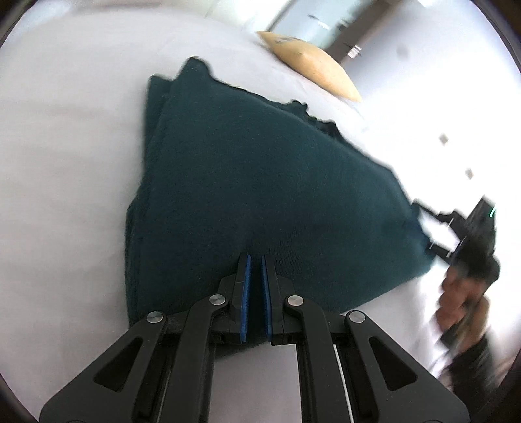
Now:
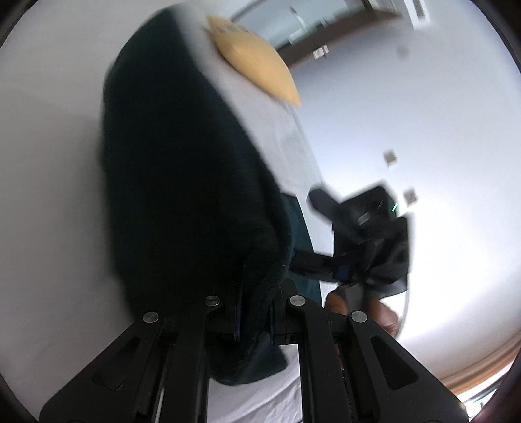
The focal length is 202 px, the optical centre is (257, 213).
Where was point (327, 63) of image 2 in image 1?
[364, 61]
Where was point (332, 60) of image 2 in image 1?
[368, 56]
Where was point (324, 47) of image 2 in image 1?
[356, 46]
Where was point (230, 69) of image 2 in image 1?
[300, 75]
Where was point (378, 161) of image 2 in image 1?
[434, 146]
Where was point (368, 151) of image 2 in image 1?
[423, 139]
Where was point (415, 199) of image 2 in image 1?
[473, 177]
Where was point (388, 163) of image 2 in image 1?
[443, 144]
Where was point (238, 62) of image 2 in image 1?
[307, 68]
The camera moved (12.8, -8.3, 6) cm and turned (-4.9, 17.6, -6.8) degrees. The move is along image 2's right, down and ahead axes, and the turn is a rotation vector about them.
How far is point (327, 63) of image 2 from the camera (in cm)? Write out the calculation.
In image 1: (364, 61)
Lens distortion: too large to triangulate
Estimated depth: about 177.0 cm
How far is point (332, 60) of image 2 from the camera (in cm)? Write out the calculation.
In image 1: (368, 56)
Lens distortion: too large to triangulate
Estimated depth: about 172.6 cm
